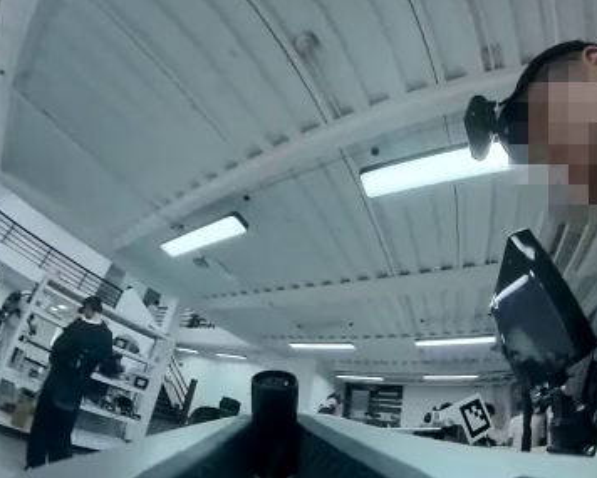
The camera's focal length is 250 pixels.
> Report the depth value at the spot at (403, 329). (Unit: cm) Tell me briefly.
The distance between the lens and the spot at (403, 329) is 408 cm.
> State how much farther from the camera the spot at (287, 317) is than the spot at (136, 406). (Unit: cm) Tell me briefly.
The spot at (287, 317) sits deeper in the scene than the spot at (136, 406), by 177 cm.
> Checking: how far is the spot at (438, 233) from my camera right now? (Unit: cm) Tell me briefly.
The spot at (438, 233) is at a depth of 230 cm.
